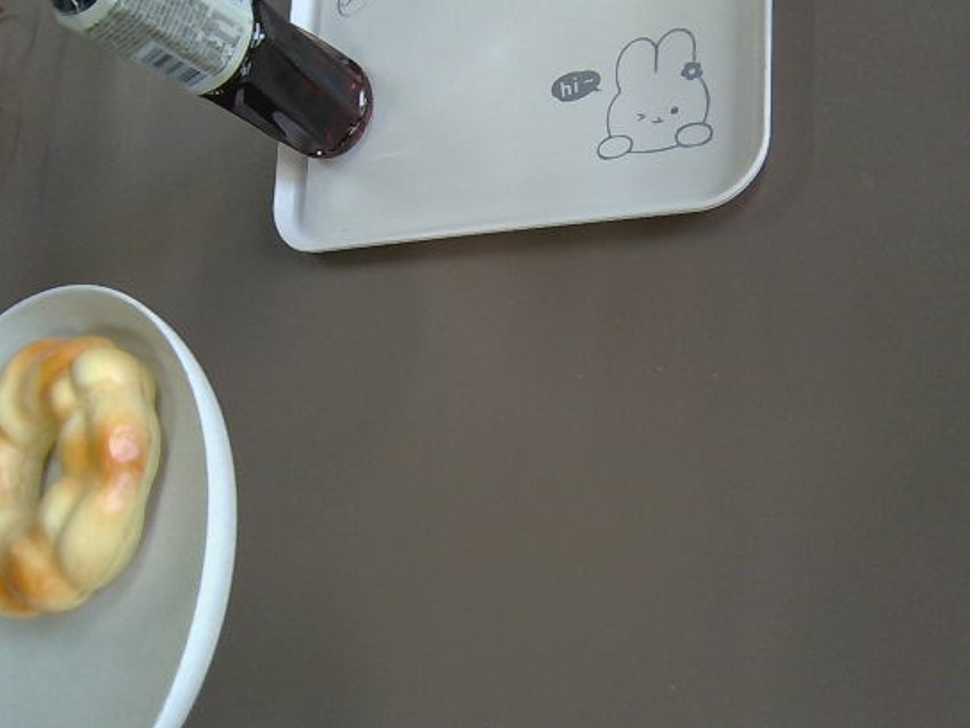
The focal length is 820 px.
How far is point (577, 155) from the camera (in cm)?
43.2
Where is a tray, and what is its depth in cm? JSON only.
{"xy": [557, 86], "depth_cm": 44.4}
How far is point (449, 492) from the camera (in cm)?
44.7
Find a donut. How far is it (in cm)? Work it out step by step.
Location: (38, 538)
Edge pixels: (28, 617), (77, 336)
Apparent size = sqrt((77 - 28)^2 + (617 - 336)^2) = 285 px
Actual size ≈ 10.6 cm
Depth = focal length * actual size / apparent size = 820 * 10.6 / 285 = 30.5 cm
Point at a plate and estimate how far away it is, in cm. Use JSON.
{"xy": [59, 709], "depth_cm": 30.0}
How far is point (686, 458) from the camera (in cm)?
38.5
